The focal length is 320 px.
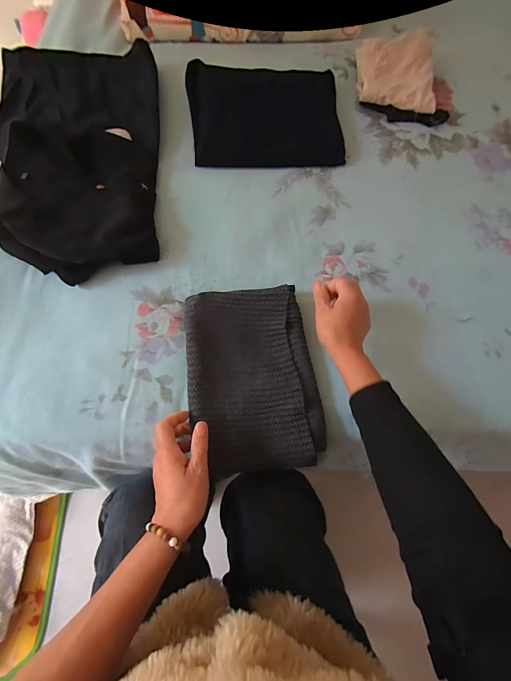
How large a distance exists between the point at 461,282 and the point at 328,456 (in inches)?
14.67

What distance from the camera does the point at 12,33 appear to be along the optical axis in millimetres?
1248

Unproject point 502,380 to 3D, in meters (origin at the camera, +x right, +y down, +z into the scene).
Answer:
(0.374, 0.060, 0.482)

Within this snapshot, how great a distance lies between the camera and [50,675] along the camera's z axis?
26.5cm

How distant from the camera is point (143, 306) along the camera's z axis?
0.508m

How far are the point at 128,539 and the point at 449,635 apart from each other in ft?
1.078

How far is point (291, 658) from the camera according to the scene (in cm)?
24.6

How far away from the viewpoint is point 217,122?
62.5cm

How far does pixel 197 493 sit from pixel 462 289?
523mm

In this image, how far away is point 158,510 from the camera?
1.150 ft

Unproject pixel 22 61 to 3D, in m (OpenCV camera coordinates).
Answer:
(-0.465, -0.557, 0.634)

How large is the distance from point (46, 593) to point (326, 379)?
86.6 centimetres

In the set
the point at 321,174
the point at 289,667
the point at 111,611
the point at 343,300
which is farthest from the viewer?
the point at 321,174

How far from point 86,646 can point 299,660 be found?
0.618 ft

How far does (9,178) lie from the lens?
0.538 metres

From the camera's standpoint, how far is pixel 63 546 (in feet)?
2.631

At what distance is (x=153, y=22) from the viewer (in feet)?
2.435

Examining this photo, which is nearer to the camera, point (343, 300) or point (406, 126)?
point (343, 300)

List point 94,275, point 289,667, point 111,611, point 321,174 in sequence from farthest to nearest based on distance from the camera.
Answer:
1. point 321,174
2. point 94,275
3. point 111,611
4. point 289,667

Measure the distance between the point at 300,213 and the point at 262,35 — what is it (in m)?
0.536

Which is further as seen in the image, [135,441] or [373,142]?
[373,142]

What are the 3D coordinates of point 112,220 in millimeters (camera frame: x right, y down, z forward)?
(-239, -200, 529)
